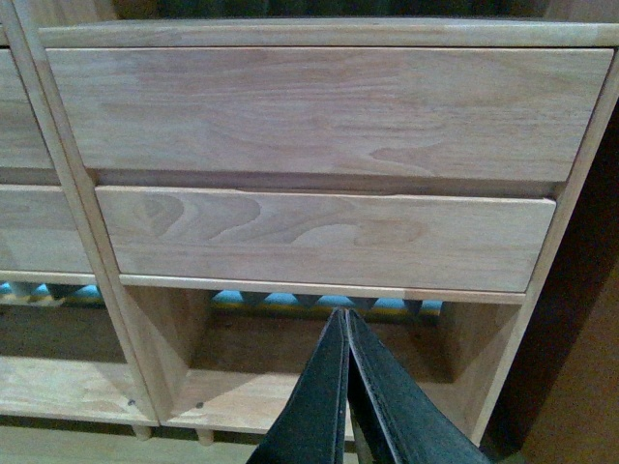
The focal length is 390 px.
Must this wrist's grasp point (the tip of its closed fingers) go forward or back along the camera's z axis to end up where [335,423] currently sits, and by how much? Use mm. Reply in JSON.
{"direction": "back", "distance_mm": 38}

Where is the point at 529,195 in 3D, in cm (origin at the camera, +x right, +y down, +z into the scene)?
(24.3, -4.5, 42.3)

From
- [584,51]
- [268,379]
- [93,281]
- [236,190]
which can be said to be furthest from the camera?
[268,379]

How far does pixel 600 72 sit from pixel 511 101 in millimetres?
74

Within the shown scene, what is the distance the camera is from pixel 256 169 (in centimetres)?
42.6

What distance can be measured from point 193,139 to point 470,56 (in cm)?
28.4

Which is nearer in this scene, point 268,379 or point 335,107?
point 335,107

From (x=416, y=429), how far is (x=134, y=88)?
0.42 meters

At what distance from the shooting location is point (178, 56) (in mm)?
367

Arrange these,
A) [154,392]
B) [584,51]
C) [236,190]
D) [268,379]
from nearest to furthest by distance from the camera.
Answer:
[584,51] < [236,190] < [154,392] < [268,379]

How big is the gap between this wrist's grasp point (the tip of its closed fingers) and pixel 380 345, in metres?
0.02

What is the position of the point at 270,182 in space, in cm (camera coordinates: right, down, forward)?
(-4.5, -6.2, 43.9)

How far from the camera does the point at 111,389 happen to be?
84.0 cm

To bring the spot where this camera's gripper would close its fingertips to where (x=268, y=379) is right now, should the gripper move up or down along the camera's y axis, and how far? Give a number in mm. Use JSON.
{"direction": "down", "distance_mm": 295}

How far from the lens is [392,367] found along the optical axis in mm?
76

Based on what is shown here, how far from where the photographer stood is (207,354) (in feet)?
3.03

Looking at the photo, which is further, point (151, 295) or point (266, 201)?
point (151, 295)

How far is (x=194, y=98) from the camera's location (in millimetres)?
388

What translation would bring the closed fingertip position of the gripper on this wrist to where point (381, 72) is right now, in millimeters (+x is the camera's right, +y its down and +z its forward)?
(59, -175, 257)

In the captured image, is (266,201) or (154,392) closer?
(266,201)

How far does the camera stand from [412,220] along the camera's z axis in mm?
446

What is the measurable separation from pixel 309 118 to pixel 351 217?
125mm

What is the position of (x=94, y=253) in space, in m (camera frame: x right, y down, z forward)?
(-0.292, 0.023, 0.518)

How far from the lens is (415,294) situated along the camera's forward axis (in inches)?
19.91

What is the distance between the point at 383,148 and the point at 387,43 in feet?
0.33

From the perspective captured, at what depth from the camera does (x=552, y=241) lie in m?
0.45

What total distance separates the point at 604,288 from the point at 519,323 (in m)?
0.15
